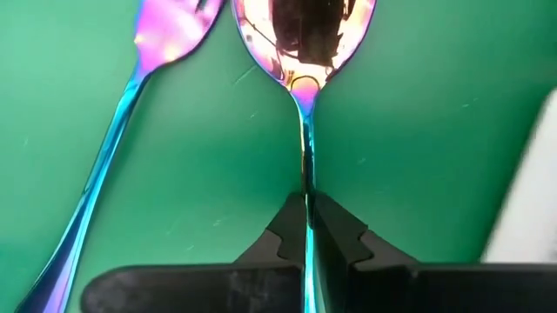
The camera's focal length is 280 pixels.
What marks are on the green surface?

It has a few small, light scratches.

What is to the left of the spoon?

A fork

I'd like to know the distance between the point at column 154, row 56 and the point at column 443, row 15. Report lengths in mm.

107 millimetres

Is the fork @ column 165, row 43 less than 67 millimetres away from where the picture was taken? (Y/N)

N

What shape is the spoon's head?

It is a rounded oval that tapers toward the handle.

